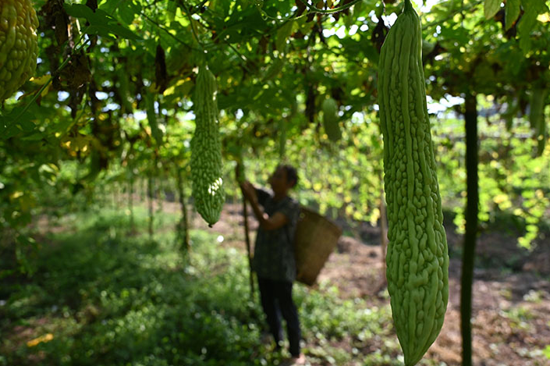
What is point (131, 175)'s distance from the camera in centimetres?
398

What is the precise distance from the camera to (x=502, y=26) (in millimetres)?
1558

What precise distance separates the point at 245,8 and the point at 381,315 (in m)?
4.78

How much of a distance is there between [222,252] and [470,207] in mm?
6473

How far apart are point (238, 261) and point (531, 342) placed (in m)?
4.94

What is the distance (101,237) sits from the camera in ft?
31.7

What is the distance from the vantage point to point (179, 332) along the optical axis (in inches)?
169

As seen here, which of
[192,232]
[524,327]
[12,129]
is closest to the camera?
[12,129]

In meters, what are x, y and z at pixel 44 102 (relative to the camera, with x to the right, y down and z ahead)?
(-1.25, -0.43, 2.01)

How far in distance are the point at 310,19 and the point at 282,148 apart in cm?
113

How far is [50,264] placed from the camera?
735 centimetres

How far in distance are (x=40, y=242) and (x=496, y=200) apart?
10.2 metres

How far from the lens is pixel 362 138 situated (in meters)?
5.70

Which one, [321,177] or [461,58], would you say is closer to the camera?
[461,58]

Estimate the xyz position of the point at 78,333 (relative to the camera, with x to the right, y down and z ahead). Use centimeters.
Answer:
(-237, 181, 448)

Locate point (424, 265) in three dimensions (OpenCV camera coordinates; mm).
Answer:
(274, 152, 688)

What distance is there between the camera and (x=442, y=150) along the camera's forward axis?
6387 millimetres

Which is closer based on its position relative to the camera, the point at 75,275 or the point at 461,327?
the point at 461,327

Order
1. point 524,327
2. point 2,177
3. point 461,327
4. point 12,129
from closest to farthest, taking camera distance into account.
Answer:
point 12,129 < point 461,327 < point 2,177 < point 524,327

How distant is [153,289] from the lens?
224 inches

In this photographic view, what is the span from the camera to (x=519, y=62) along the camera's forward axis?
149cm

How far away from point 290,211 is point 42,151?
209cm

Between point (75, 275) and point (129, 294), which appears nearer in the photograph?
point (129, 294)
